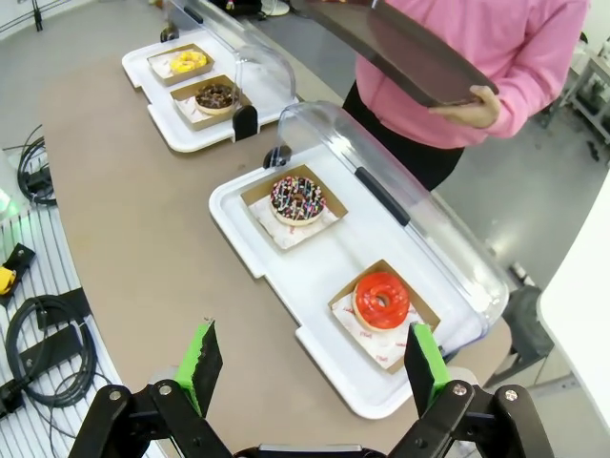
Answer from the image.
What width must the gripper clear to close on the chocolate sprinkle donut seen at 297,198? Measured across, the chocolate sprinkle donut seen at 297,198 comes to 92 millimeters.
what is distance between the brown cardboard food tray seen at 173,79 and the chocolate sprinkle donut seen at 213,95 From the brown cardboard food tray seen at 173,79 to the chocolate sprinkle donut seen at 213,95 it is 138 millimeters.
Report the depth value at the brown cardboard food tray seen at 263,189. In camera coordinates, the brown cardboard food tray seen at 263,189 has a depth of 602 millimeters.
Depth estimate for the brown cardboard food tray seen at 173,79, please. The brown cardboard food tray seen at 173,79 is at a depth of 738 millimeters.
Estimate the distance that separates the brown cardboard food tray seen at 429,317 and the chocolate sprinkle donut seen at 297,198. Straight-line distance, the brown cardboard food tray seen at 429,317 to the chocolate sprinkle donut seen at 297,198: 295 millimeters.
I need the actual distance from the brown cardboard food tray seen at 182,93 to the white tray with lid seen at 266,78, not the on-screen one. Measured in 3D, the distance from the brown cardboard food tray seen at 182,93 to the white tray with lid seen at 266,78 is 197 millimeters.
